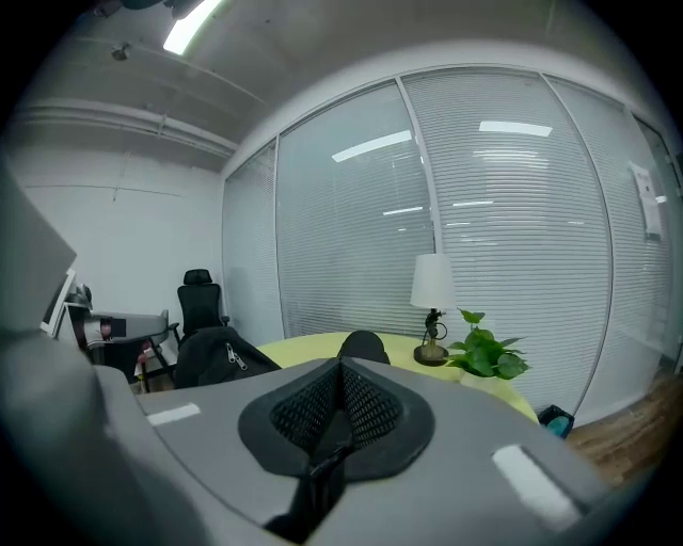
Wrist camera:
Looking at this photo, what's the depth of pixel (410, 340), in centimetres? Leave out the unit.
68.9

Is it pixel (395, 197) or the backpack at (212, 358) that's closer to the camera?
backpack at (212, 358)

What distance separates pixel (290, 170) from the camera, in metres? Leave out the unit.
1.114

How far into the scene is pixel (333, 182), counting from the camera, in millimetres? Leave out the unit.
942

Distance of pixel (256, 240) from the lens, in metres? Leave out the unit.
1.339

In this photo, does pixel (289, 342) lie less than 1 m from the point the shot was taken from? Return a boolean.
True

